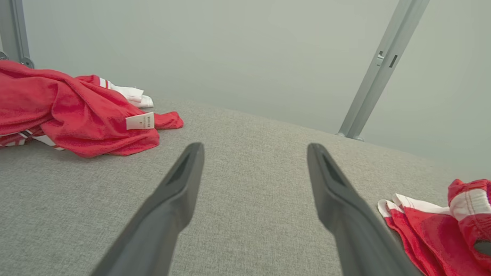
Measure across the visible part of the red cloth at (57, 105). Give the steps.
True size ~ 7.2 cm
Endpoints: (54, 142), (61, 73)
Size in the image = sqrt((61 - 54)**2 + (142 - 73)**2) = 69 px
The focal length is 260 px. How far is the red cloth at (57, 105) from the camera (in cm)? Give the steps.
Distance = focal length * true size / size in the image = 260 * 7.2 / 69 = 27.1 cm
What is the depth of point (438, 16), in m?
0.65
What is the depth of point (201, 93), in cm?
78.2
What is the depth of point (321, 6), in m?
0.65
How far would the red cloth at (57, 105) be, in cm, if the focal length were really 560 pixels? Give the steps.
Distance = focal length * true size / size in the image = 560 * 7.2 / 69 = 58.4 cm
